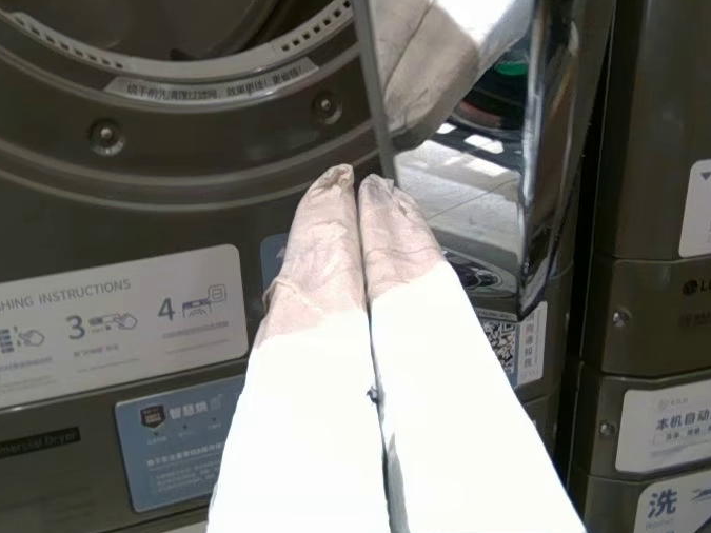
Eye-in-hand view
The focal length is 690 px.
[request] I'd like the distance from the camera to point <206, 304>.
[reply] Depth: 50.7 cm.
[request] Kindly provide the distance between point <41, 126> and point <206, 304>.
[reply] Estimated: 17.0 cm.
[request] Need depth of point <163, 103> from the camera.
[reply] That's 47.6 cm.
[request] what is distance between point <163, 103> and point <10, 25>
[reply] Roughly 11.0 cm in a straight line.
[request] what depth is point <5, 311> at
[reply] The camera is 44.9 cm from point <5, 311>.
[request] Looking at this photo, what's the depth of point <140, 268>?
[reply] Looks like 47.6 cm.
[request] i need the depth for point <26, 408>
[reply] Around 47.8 cm.
